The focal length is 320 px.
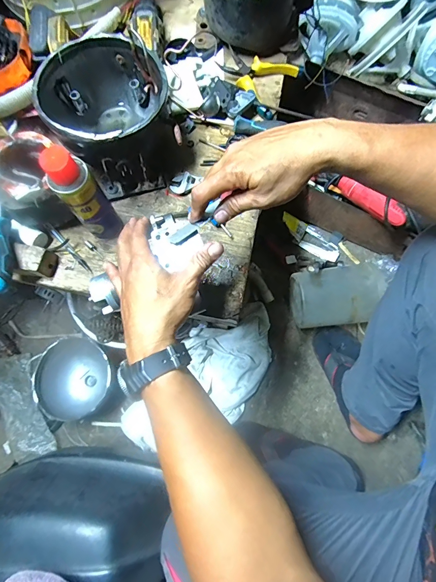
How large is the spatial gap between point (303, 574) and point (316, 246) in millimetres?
699

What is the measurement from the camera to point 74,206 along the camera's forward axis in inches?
16.40

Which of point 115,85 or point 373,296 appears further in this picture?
point 373,296

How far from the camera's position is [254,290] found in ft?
2.612

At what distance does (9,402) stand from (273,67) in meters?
0.868

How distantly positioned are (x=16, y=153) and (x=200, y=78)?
33.7 centimetres

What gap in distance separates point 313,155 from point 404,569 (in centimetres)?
43.4

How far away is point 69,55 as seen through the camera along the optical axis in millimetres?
475

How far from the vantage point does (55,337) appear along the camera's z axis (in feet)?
2.688

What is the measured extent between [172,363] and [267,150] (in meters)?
0.224

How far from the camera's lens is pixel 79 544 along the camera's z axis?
0.428 m

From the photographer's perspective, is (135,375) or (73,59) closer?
(135,375)

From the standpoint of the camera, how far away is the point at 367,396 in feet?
1.993

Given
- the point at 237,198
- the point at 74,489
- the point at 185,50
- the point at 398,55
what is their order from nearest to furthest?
the point at 237,198, the point at 74,489, the point at 185,50, the point at 398,55

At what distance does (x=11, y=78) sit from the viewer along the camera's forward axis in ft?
1.686

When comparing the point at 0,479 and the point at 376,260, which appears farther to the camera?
the point at 376,260

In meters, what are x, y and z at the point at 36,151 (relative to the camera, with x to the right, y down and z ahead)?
(-0.261, -0.200, 0.462)

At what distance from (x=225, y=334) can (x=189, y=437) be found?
0.475 metres

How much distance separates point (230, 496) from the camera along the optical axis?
0.269 meters

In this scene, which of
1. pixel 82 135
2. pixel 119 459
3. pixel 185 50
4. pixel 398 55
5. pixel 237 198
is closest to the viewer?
pixel 237 198

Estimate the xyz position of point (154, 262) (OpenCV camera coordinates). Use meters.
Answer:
(-0.066, -0.030, 0.336)

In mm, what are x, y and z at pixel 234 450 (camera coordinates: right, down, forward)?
(15, 147, 296)

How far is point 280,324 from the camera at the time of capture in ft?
2.590
